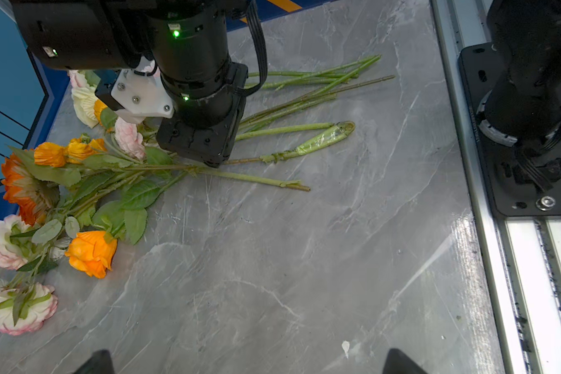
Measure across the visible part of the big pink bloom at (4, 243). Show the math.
Physical size ≈ 6.9 cm
Edges: (3, 267), (6, 216)
Size in pixels = √((6 - 3)² + (267 - 216)²) = 51 px
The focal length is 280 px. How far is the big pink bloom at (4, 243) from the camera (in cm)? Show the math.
Depth = focal length · physical size / size in pixels = 280 · 6.9 / 51 = 37.9 cm
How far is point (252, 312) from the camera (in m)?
0.311
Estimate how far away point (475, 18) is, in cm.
34.7
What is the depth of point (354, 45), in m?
0.396
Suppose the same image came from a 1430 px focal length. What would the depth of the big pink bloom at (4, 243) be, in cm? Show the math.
Depth = focal length · physical size / size in pixels = 1430 · 6.9 / 51 = 193.5 cm
